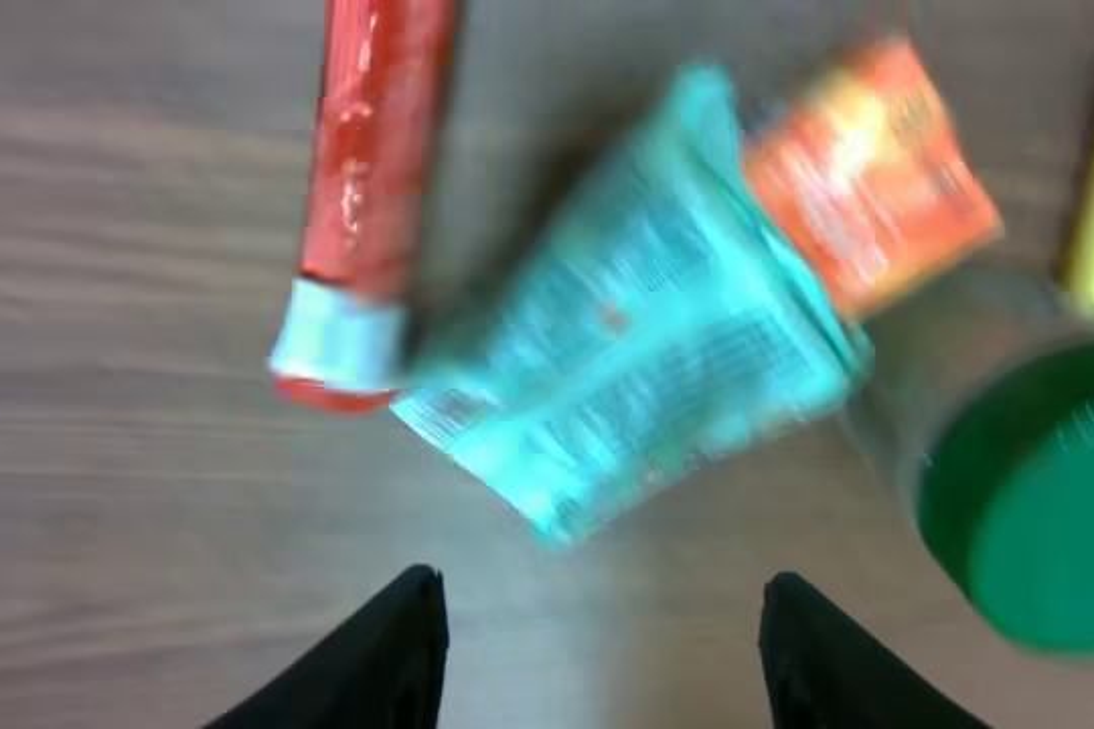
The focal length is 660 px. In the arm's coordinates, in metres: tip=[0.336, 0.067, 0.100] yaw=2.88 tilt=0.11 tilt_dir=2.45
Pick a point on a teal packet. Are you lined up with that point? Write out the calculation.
Teal packet: at (659, 345)
Going straight down, the gripper lands at: (582, 371)
Error right in the image ≈ 0.017 m
Error up in the image ≈ 0.010 m
Image right, in the arm's axes = (cos(yaw), sin(yaw)) = (cos(2.88), sin(2.88)) = (-0.966, 0.259)
Image up, in the arm's axes = (-sin(yaw), cos(yaw)) = (-0.259, -0.966)
Move = error right × image right + error up × image up = 0.017 × (-0.966, 0.259) + 0.010 × (-0.259, -0.966) = (-0.019, -0.005) m
Target = tip + move = (0.336, 0.067) + (-0.019, -0.005) = (0.317, 0.062) m
Distance to move = √((-0.019)² + (-0.005)²) = 0.01965 m
Lined up (within 0.02 m)? 0.01965 < 0.02, so yes
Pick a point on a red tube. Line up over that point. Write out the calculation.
Red tube: at (335, 361)
Going straight down, the gripper lands at: (582, 371)
Error right in the image ≈ -0.060 m
Error up in the image ≈ 0.000 m
Image right, in the arm's axes = (cos(yaw), sin(yaw)) = (cos(2.88), sin(2.88)) = (-0.966, 0.259)
Image up, in the arm's axes = (-sin(yaw), cos(yaw)) = (-0.259, -0.966)
Move = error right × image right + error up × image up = -0.060 × (-0.966, 0.259) + 0.000 × (-0.259, -0.966) = (0.058, -0.016) m
Target = tip + move = (0.336, 0.067) + (0.058, -0.016) = (0.394, 0.051) m
Distance to move = √(0.058² + (-0.016)²) = 0.060 m
Lined up to begin with (within 0.02 m)? 0.060 ≥ 0.02, so no
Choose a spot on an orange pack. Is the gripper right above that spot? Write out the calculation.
Orange pack: at (870, 193)
Going straight down, the gripper lands at: (582, 371)
Error right in the image ≈ 0.068 m
Error up in the image ≈ 0.040 m
Image right, in the arm's axes = (cos(yaw), sin(yaw)) = (cos(2.88), sin(2.88)) = (-0.966, 0.259)
Image up, in the arm's axes = (-sin(yaw), cos(yaw)) = (-0.259, -0.966)
Move = error right × image right + error up × image up = 0.068 × (-0.966, 0.259) + 0.040 × (-0.259, -0.966) = (-0.076, -0.021) m
Target = tip + move = (0.336, 0.067) + (-0.076, -0.021) = (0.260, 0.046) m
Distance to move = √((-0.076)² + (-0.021)²) = 0.079 m
Lined up (within 0.02 m)? 0.079 ≥ 0.02, so no
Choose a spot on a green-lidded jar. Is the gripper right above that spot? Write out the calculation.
Green-lidded jar: at (1058, 438)
Going straight down, the gripper lands at: (582, 371)
Error right in the image ≈ 0.090 m
Error up in the image ≈ 0.004 m
Image right, in the arm's axes = (cos(yaw), sin(yaw)) = (cos(2.88), sin(2.88)) = (-0.966, 0.259)
Image up, in the arm's axes = (-sin(yaw), cos(yaw)) = (-0.259, -0.966)
Move = error right × image right + error up × image up = 0.090 × (-0.966, 0.259) + 0.004 × (-0.259, -0.966) = (-0.088, 0.019) m
Target = tip + move = (0.336, 0.067) + (-0.088, 0.019) = (0.248, 0.086) m
Distance to move = √((-0.088)² + 0.019²) = 0.090 m
Lined up (within 0.02 m)? 0.090 ≥ 0.02, so no
